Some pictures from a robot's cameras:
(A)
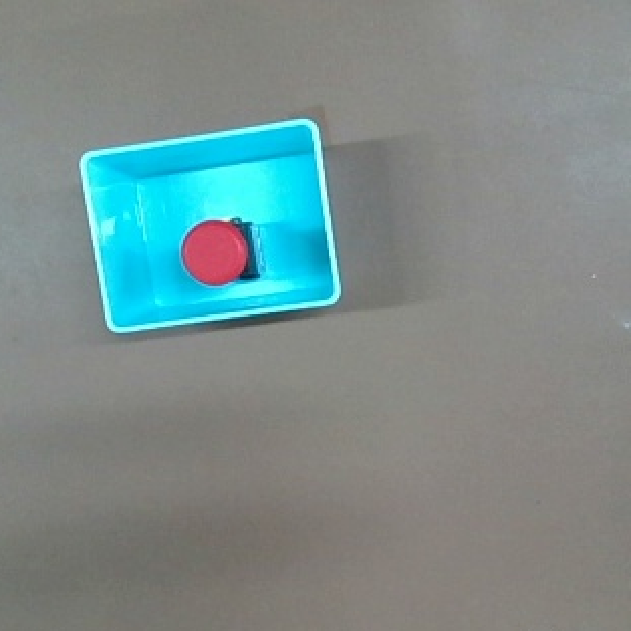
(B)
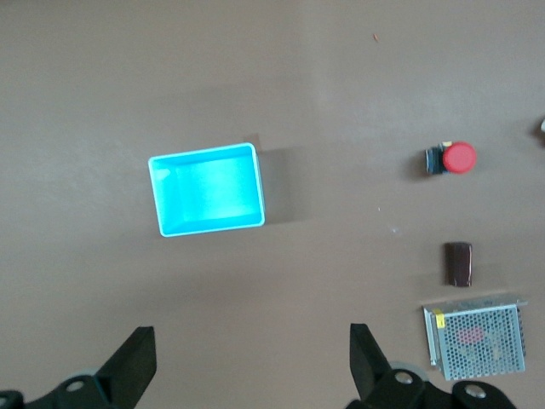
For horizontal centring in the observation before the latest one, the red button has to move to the right.
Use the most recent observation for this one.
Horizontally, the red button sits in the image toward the right.
